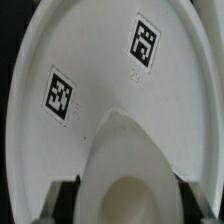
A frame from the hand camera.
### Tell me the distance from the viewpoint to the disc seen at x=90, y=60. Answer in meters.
That's 0.16 m.

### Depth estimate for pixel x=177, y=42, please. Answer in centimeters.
About 16 cm.

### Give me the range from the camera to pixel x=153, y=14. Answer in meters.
Roughly 0.16 m.

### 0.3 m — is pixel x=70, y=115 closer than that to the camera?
Yep

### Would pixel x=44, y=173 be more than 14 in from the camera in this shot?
Nope

